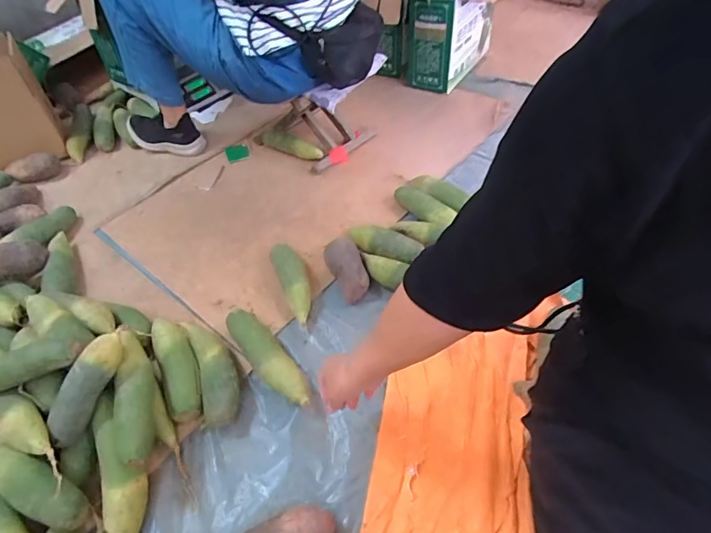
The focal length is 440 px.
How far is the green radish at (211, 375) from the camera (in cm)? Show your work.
Opposite edges: (200, 325), (224, 426)
Physical size ≈ 17.8 cm
Size in pixels = √((224 - 200)² + (426 - 325)²) = 104 px
Distance from the camera = focal length · physical size / size in pixels = 440 · 17.8 / 104 = 75.3 cm
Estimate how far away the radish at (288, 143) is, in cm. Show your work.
Opposite edges: (262, 134), (324, 156)
Physical size ≈ 17.8 cm
Size in pixels = √((324 - 262)² + (156 - 134)²) = 66 px
Distance from the camera = focal length · physical size / size in pixels = 440 · 17.8 / 66 = 118.7 cm
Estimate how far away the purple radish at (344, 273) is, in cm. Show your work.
Opposite edges: (333, 240), (363, 297)
Physical size ≈ 12.6 cm
Size in pixels = √((363 - 333)² + (297 - 240)²) = 64 px
Distance from the camera = focal length · physical size / size in pixels = 440 · 12.6 / 64 = 86.6 cm
